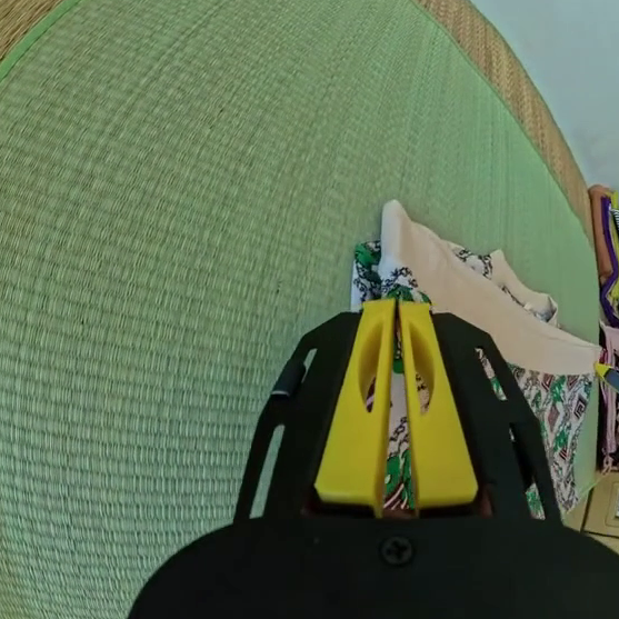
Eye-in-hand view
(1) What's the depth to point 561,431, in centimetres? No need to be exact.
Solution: 84 centimetres
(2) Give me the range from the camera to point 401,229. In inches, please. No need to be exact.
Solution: 19 inches
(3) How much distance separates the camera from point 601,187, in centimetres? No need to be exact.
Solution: 146 centimetres
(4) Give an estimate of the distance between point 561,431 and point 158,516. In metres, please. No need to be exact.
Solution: 1.25 metres
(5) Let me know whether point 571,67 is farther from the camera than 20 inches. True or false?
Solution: True
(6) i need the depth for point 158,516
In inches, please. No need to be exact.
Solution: 12 inches
